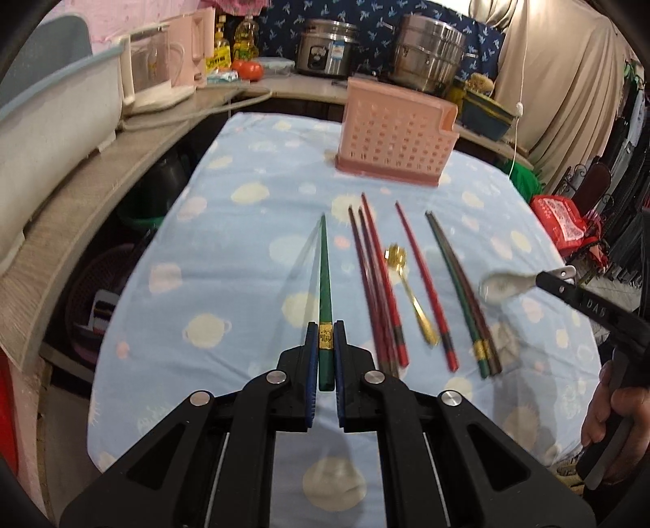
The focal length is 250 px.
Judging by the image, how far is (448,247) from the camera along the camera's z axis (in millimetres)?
301

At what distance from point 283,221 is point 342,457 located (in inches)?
9.94

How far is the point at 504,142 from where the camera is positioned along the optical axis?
78.0cm

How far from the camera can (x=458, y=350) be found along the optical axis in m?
0.214

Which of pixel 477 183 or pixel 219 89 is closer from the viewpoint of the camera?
pixel 477 183

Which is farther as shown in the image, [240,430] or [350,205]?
[350,205]

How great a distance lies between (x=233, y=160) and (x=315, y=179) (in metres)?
0.146

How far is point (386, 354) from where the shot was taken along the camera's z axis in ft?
0.666

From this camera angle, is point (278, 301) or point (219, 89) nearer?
point (278, 301)

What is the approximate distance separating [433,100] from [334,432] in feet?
1.526

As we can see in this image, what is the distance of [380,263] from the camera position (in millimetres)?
268

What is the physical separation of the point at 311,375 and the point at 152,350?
18.4 centimetres

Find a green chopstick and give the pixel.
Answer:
(324,284)

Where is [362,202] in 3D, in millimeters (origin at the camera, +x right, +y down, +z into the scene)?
(52, -85, 336)

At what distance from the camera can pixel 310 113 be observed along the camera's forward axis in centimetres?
70.1

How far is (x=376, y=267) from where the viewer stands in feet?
0.874

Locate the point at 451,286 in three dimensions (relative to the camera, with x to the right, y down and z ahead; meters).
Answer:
(0.146, 0.027, 0.264)

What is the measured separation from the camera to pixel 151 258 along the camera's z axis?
23.7 cm
